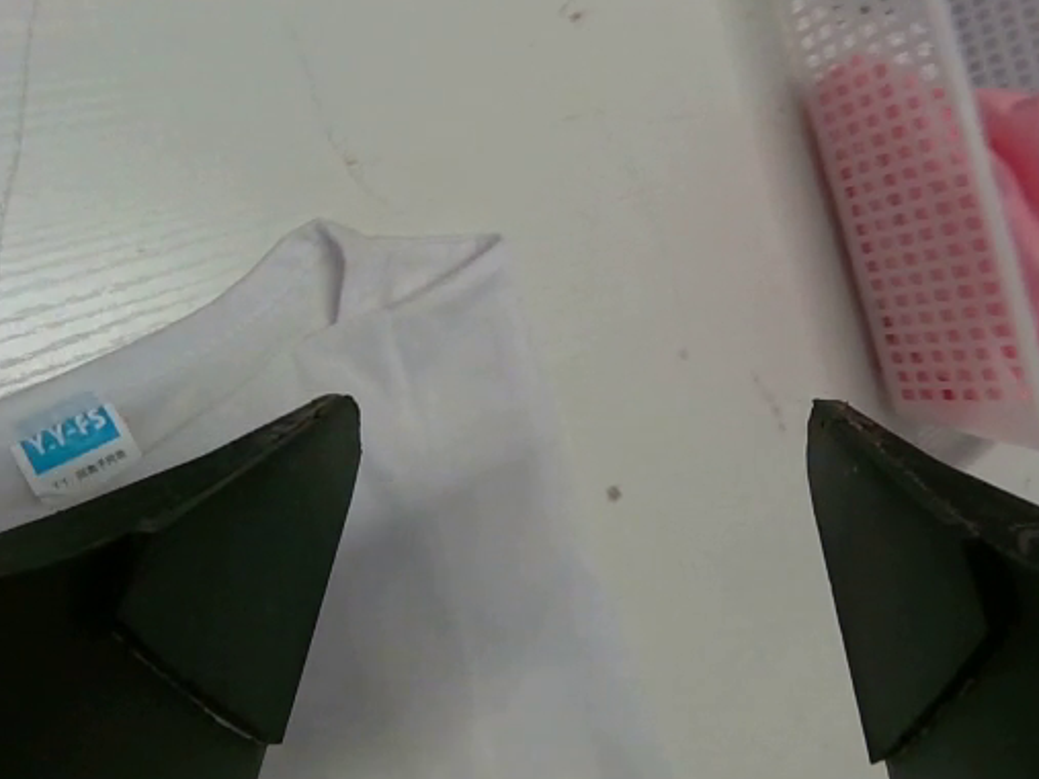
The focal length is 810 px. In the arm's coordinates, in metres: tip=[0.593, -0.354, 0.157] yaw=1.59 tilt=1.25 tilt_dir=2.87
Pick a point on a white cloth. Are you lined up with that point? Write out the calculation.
White cloth: at (466, 685)
Going straight down, the gripper lands at: (306, 462)
Gap right in the picture ≈ 0.063 m
Gap up in the picture ≈ -0.071 m
Picture right, in the arm's axes = (cos(yaw), sin(yaw)) = (cos(1.59), sin(1.59)) = (-0.019, 1.000)
Picture up, in the arm's axes = (-sin(yaw), cos(yaw)) = (-1.000, -0.019)
Move = gap right × picture right + gap up × picture up = 0.063 × (-0.019, 1.000) + (-0.071) × (-1.000, -0.019) = (0.070, 0.064) m
New position = tip + move = (0.593, -0.354) + (0.070, 0.064) = (0.663, -0.290) m
Distance to move = √(0.070² + 0.064²) = 0.095 m
Lined up (within 0.02 m)? 0.095 ≥ 0.02, so no
